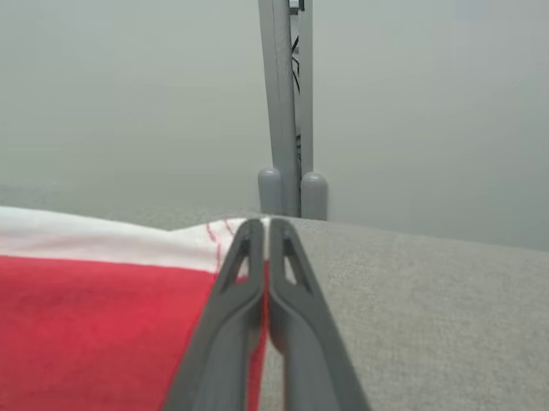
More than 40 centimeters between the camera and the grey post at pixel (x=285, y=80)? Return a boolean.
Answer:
True
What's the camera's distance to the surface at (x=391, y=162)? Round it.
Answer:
57 centimeters.
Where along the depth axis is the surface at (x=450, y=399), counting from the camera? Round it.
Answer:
19 centimeters.
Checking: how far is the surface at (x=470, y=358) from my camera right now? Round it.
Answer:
21 centimeters.
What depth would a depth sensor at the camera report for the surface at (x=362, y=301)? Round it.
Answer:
25 centimeters.
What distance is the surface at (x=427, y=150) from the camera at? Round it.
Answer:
54 centimeters.
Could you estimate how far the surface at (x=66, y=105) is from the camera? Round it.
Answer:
70 centimeters.
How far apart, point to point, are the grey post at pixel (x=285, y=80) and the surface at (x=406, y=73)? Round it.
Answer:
16 centimeters.
